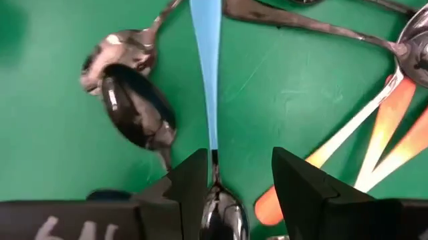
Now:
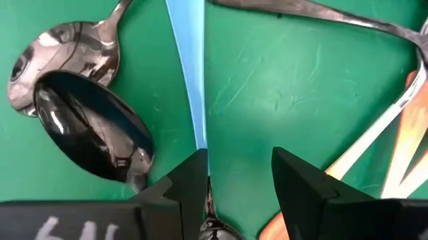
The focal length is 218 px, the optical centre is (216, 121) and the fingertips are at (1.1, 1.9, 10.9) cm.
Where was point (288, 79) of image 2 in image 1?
[285, 77]
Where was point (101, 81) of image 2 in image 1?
[144, 71]
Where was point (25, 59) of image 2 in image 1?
[94, 53]
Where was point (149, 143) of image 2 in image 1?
[173, 119]
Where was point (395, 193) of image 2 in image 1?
[367, 177]
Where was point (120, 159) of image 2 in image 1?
[150, 131]
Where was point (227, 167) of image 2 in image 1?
[232, 145]
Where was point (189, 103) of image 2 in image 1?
[206, 91]
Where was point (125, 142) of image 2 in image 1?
[155, 117]
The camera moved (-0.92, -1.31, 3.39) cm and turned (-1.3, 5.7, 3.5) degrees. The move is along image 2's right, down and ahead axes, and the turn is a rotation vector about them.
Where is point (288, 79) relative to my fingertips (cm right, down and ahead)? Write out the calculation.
Same point in image 1: (285, 77)
Lens distortion: small
Corrected for the turn = (285, 77) rotated by (1.3, -5.7, -3.5) degrees = (259, 70)
Disparity in x = 259 - 288 = -29 px
Pixels from centre = 259 - 216 = 43 px
Depth = (focal length * move right - pixels from centre * move ahead) / disparity = (218 * (-0.92) - 43 * 3.39) / (-29) = (-200.56 - 145.77) / (-29) = -346.33 / (-29) = 11.9 cm
Right of the camera = (x - centre x) * depth / focal length = (288 - 216) * 11.9 / 218 = 3.9 cm
Down from the camera = (y - centre y) * depth / focal length = (79 - 121) * 11.9 / 218 = -2.3 cm
From the fingertips = (right, down, depth) - fingertips = (3.9, -2.3, 11.9) - (1.1, 1.9, 10.9) = (2.8, -4.2, 1.0) cm
Would the fingertips close on that exact spot? no
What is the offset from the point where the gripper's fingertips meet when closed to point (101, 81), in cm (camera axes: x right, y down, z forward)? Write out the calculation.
Same point in image 1: (144, 71)
Lens distortion: small
Corrected for the turn = (144, 71) rotated by (1.3, -5.7, -3.5) degrees = (115, 69)
Disparity in x = 115 - 101 = 14 px
Pixels from centre = 115 - 216 = -101 px
Depth = (focal length * move right - pixels from centre * move ahead) / disparity = (218 * (-0.92) - (-101) * 3.39) / 14 = (-200.56 - (-342.39)) / 14 = 141.83 / 14 = 10.1 cm
Right of the camera = (x - centre x) * depth / focal length = (101 - 216) * 10.1 / 218 = -5.3 cm
Down from the camera = (y - centre y) * depth / focal length = (81 - 121) * 10.1 / 218 = -1.9 cm
From the fingertips = (right, down, depth) - fingertips = (-5.3, -1.9, 10.1) - (1.1, 1.9, 10.9) = (-6.4, -3.8, -0.8) cm
Would the fingertips close on that exact spot? no
